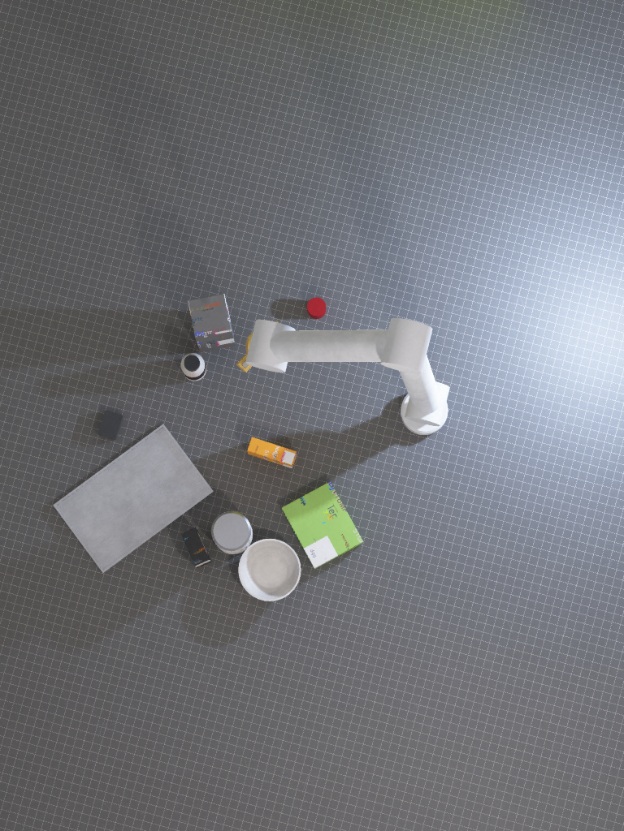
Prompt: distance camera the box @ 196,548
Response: Close to 464 centimeters.

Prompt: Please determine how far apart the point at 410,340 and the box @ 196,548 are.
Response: Close to 88 centimeters.

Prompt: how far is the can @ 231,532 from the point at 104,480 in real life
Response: They're about 29 centimeters apart.

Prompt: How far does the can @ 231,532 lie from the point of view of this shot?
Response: Somewhere near 461 centimeters.

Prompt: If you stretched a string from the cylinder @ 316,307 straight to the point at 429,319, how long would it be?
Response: Approximately 22 centimeters.

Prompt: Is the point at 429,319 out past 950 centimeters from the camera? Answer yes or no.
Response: No.

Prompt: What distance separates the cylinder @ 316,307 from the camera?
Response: Looks like 473 centimeters.

